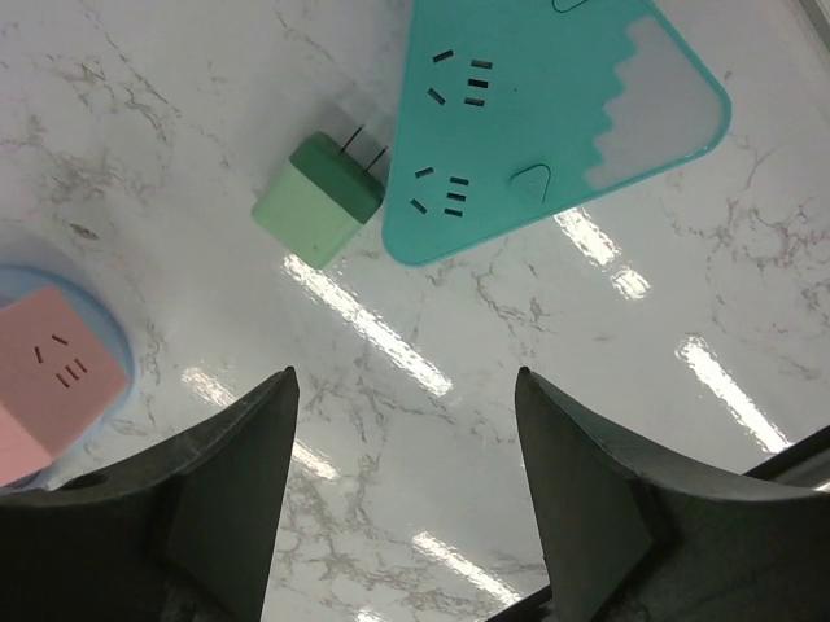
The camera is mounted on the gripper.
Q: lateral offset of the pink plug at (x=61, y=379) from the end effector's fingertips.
Approximately 147 millimetres left.
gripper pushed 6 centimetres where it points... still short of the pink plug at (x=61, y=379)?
Nope
